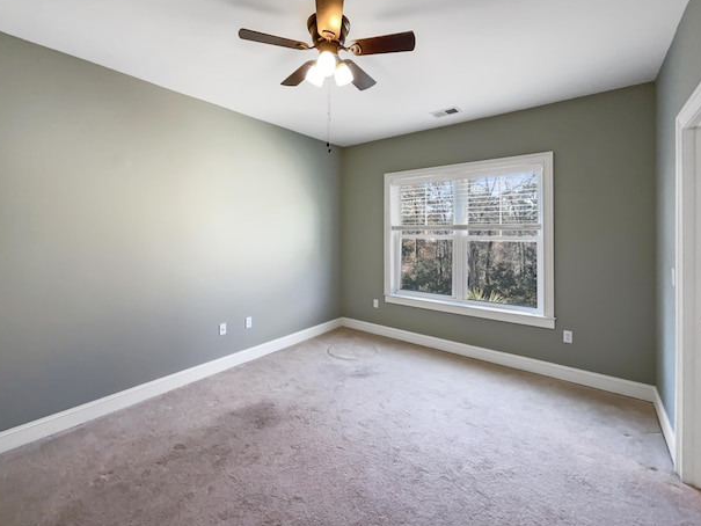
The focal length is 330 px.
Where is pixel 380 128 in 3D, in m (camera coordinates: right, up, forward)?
(0.36, 1.60, 3.93)

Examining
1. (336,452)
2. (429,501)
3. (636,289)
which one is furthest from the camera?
(636,289)

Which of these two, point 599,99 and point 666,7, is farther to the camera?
point 599,99

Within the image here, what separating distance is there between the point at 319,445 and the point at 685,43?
3.22 metres

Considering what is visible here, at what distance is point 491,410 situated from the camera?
8.61ft

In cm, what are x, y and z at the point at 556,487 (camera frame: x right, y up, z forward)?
(113, -123, 182)

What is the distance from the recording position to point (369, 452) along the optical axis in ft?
6.98

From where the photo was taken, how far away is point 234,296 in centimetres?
353

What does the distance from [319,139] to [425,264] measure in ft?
7.12

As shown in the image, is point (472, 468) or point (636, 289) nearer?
point (472, 468)

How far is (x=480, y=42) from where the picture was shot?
7.11 ft

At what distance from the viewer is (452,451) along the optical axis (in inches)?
83.8

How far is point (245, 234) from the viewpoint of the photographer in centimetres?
360

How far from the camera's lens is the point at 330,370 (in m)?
3.40

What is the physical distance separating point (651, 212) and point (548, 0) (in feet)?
6.33

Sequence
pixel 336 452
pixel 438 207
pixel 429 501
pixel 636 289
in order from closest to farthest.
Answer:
pixel 429 501
pixel 336 452
pixel 636 289
pixel 438 207

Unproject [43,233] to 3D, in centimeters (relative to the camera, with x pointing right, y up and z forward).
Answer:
(-210, 20, 230)

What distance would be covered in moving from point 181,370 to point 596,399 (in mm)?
3637

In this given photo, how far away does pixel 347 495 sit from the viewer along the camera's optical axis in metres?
1.77

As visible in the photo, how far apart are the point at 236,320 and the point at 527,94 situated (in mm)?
3551

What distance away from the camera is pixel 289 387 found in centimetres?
303

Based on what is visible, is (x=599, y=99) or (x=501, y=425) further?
(x=599, y=99)

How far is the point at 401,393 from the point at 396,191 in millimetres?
2565
